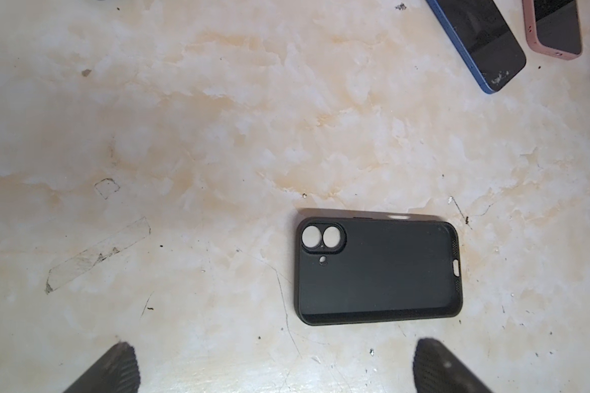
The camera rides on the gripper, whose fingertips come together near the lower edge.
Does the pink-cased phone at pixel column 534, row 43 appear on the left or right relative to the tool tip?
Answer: Right
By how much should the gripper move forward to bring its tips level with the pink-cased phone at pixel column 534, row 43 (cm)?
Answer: Approx. 32.3 centimeters
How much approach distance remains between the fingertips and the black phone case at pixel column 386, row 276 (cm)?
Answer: Approx. 14.8 centimeters
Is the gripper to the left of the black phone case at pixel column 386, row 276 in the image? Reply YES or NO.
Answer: YES
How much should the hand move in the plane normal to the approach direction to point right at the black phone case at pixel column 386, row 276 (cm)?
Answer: Right 9.5 centimeters, down 10.6 centimeters
